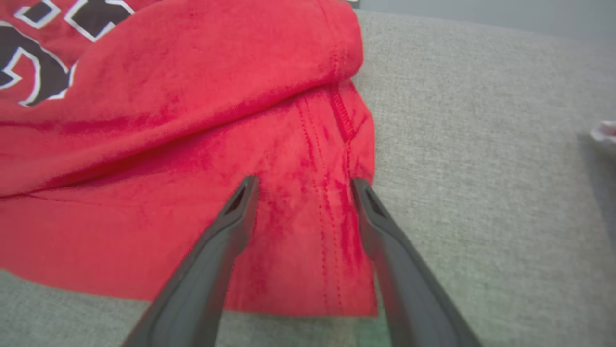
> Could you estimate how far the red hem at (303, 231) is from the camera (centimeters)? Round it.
The red hem at (303, 231) sits about 10 cm away.
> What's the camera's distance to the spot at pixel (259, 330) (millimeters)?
Approximately 87 mm.
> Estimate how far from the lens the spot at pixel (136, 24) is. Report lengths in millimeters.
That's 112 mm.
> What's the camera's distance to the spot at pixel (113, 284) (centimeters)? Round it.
The depth is 9 cm.
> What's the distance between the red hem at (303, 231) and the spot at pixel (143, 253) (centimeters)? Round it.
Straight line: 7 cm.
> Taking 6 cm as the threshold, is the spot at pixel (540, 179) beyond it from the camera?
Yes
